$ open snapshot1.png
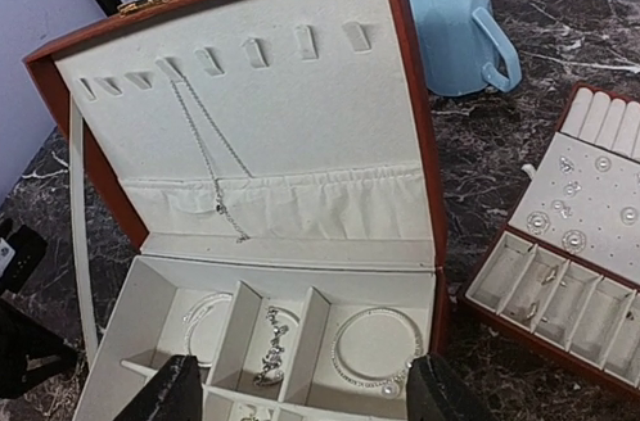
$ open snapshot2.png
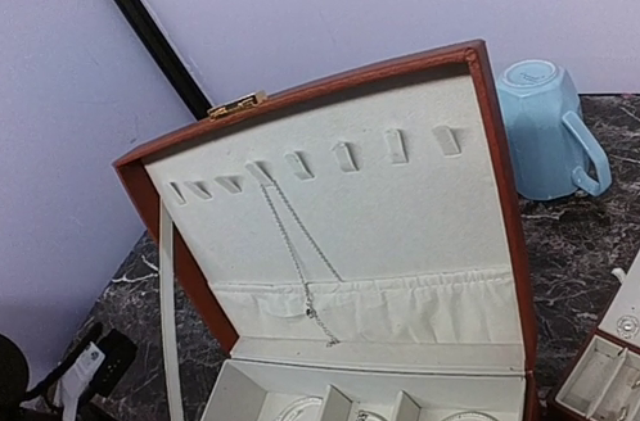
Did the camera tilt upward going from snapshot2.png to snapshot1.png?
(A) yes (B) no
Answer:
B
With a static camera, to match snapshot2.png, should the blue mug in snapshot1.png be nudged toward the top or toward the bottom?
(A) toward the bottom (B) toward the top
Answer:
A
